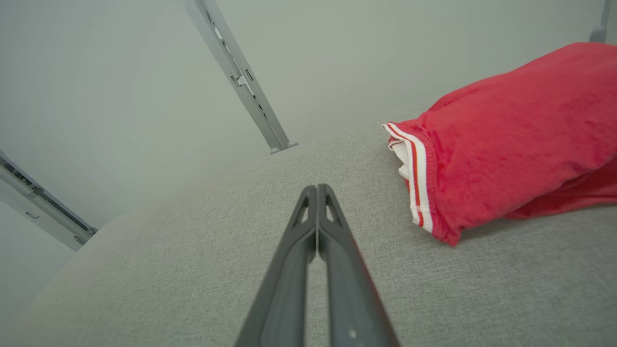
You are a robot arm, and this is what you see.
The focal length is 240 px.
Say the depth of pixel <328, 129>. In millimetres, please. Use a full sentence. Pixel <328, 129> appears at a camera distance of 802 mm.
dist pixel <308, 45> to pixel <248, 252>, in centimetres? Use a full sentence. The real-world distance between pixel <308, 45> and pixel <248, 252> is approximately 59.5 cm.
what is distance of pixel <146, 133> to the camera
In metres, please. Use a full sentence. The z-distance from the camera to pixel <146, 133> is 0.831 m.
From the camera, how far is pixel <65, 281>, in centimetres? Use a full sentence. Pixel <65, 281> appears at a camera distance of 43.8 cm.
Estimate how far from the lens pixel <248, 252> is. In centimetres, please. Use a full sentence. In camera coordinates, pixel <248, 252> has a depth of 27.5 cm.
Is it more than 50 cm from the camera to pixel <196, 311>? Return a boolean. False
